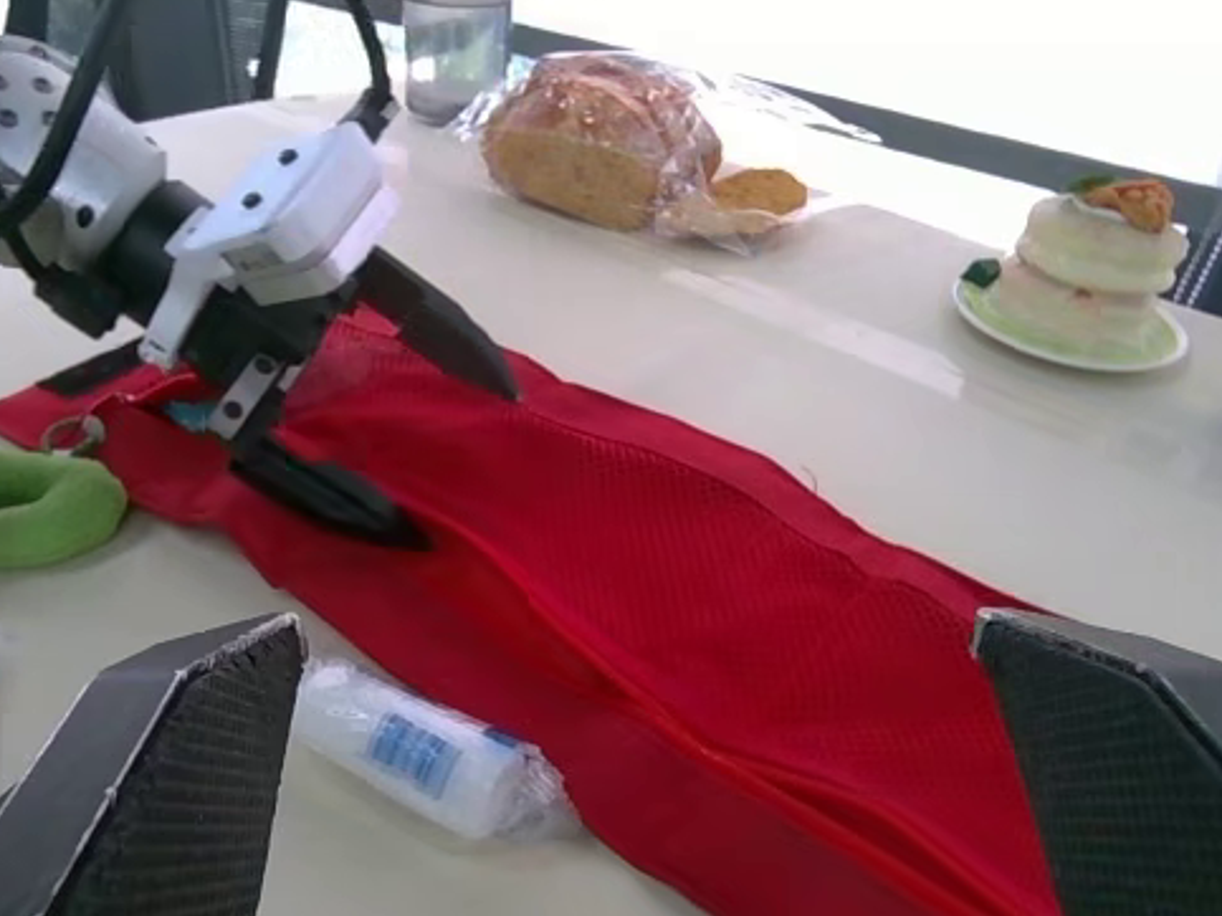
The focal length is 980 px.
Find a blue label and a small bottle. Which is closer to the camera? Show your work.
Blue label: pixel (408, 750), depth: about 26.9 cm
Small bottle: pixel (459, 24), depth: about 70.1 cm
Depths: 26.9 < 70.1
Answer: blue label
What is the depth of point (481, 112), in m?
0.622
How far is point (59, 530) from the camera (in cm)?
34.6
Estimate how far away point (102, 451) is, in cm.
39.1
